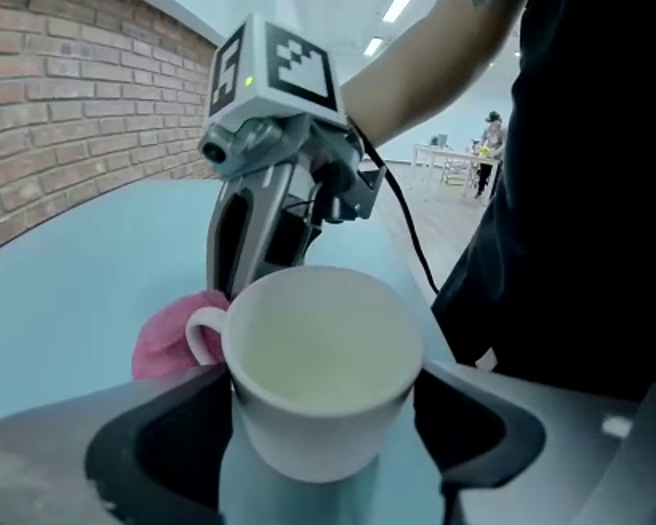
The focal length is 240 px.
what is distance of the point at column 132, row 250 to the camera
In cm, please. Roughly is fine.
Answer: 30 centimetres
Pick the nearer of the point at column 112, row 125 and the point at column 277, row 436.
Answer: The point at column 277, row 436
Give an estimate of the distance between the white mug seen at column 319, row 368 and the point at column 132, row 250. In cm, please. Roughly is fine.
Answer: 36 centimetres
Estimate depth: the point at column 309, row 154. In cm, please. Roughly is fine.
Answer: 13 centimetres
